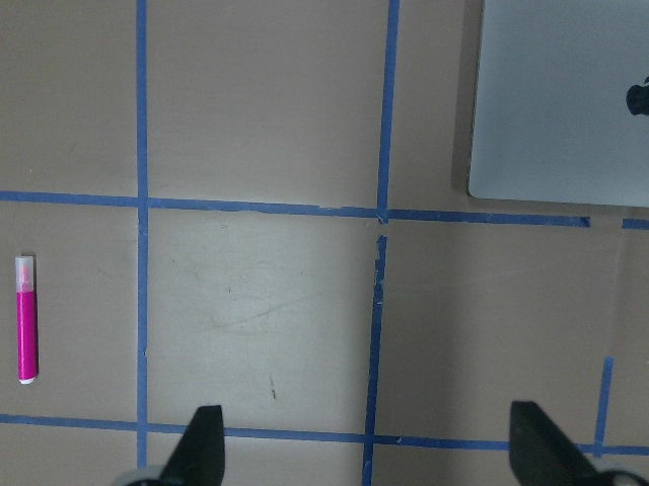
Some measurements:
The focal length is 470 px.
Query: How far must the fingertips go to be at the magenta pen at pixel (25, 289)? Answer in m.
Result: 0.45
